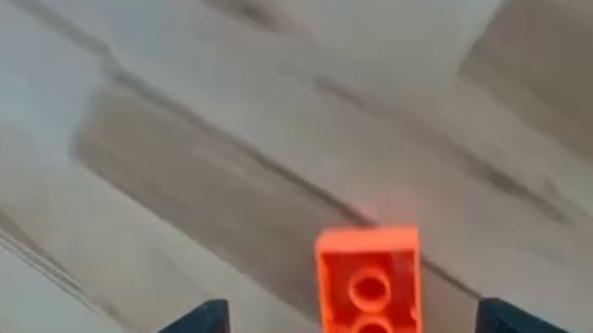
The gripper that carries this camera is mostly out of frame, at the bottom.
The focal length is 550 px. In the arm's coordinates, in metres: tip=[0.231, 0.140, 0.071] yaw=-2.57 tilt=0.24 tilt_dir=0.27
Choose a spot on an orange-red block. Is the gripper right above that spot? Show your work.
Orange-red block: at (371, 325)
Going straight down, the gripper lands at: (384, 248)
Offset right in the picture ≈ -0.003 m
Offset up in the picture ≈ -0.024 m
Picture right, in the arm's axes = (cos(yaw), sin(yaw)) = (cos(-2.57), sin(-2.57)) = (-0.841, -0.541)
Picture up, in the arm's axes = (-sin(yaw), cos(yaw)) = (0.541, -0.841)
Move = offset right * picture right + offset up * picture up = -0.003 * (-0.841, -0.541) + (-0.024) * (0.541, -0.841) = (-0.010, 0.022) m
Goal = tip + move = (0.231, 0.140) + (-0.010, 0.022) = (0.221, 0.162) m
Length of the move = sqrt((-0.010)^2 + 0.022^2) = 0.024 m
Lined up (within 0.02 m)? 0.024 >= 0.02, so no
